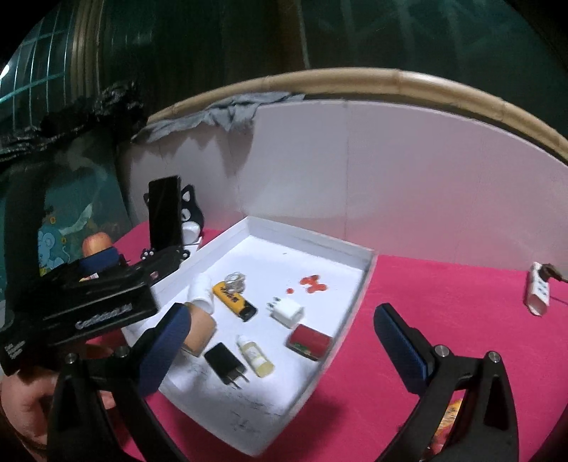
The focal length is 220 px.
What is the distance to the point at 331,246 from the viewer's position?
34.2cm

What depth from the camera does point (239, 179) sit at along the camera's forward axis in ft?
1.249

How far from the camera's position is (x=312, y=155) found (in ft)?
1.027

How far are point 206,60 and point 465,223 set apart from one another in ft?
2.076

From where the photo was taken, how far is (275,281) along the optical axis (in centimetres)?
32.5

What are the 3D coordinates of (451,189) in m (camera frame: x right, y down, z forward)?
(0.256, -0.076, 0.252)

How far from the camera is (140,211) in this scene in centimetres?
54.0

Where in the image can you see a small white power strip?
[537, 291]

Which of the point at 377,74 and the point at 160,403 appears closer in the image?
the point at 160,403

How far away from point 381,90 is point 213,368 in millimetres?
427

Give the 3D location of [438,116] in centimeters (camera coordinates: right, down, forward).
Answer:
(21.6, -17.0, 20.8)

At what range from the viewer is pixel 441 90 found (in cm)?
20.3

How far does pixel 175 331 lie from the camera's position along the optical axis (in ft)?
0.291

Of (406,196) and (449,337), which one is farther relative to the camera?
(406,196)

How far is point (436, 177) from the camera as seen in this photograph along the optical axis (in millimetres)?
254

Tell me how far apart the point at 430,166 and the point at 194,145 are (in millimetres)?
411

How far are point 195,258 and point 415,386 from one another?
33.5cm

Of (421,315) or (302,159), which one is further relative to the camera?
(302,159)
